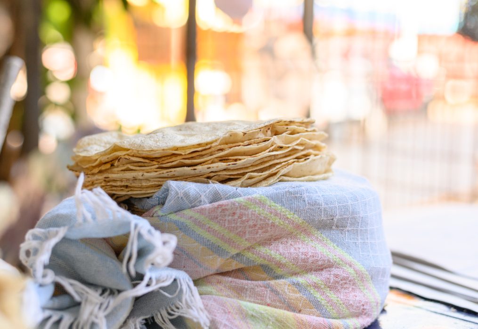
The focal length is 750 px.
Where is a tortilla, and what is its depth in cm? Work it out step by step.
Position in the image: (204, 157)
Endpoints: (68, 166), (326, 149)
Size in the image = √((326 − 68)² + (166 − 149)²) = 259 px
True size ≈ 15.5 cm
Distance = focal length × true size ÷ size in the image = 750 × 15.5 ÷ 259 = 44.9 cm
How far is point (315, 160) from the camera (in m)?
0.461
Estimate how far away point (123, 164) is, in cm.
44.4
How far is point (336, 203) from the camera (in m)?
0.444
